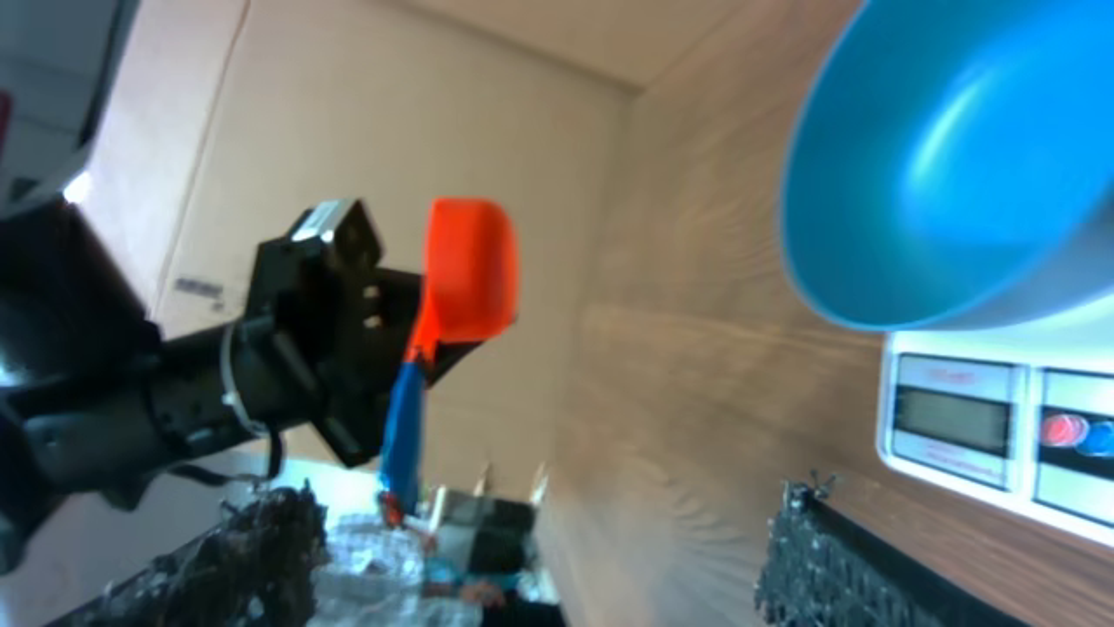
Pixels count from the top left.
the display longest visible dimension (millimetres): 52
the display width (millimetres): 22
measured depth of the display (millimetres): 259
